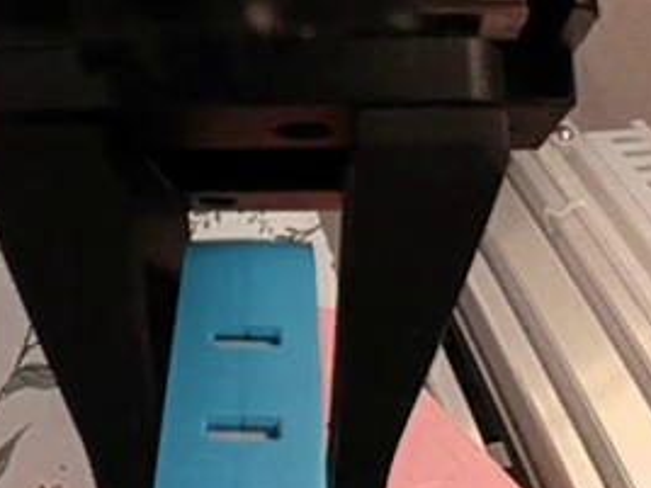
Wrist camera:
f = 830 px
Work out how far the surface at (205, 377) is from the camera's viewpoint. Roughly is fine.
roughly 0.08m

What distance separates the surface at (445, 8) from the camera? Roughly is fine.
roughly 0.11m

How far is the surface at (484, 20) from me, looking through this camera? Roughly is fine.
roughly 0.11m

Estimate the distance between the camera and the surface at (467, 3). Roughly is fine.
roughly 0.11m

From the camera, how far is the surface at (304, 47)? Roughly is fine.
roughly 0.10m

